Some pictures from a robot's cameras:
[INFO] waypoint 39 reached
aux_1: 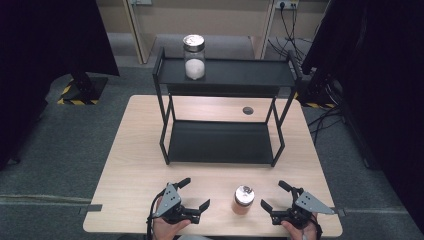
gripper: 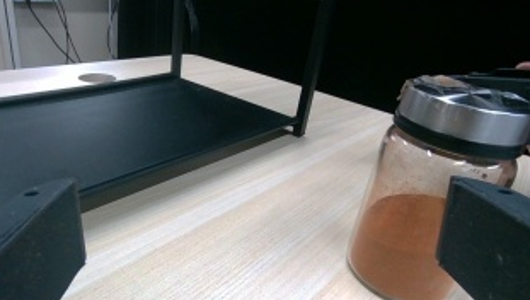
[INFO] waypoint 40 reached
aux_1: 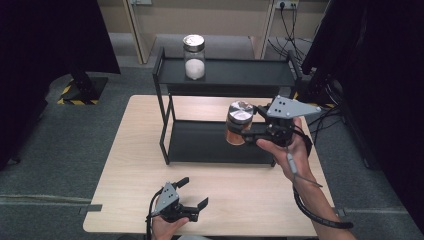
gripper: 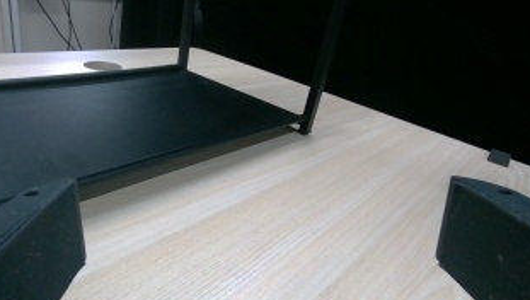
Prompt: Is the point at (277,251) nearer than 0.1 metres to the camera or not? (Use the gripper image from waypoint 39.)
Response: no

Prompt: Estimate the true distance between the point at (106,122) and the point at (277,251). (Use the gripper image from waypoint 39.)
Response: roughly 0.208 metres

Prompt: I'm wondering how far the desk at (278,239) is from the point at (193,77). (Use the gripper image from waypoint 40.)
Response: 0.300 metres

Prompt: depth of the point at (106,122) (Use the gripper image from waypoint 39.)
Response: Approximately 0.328 metres.

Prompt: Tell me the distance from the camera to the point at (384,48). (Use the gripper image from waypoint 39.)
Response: 1.022 metres.

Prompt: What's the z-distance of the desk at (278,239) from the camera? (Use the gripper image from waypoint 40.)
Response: Around 0.220 metres.

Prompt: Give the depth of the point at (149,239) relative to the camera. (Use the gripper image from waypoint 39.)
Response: Close to 0.207 metres.

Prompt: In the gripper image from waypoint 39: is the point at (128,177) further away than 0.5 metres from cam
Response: no

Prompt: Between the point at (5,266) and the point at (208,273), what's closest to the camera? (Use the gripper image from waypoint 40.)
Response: The closer one is the point at (5,266).

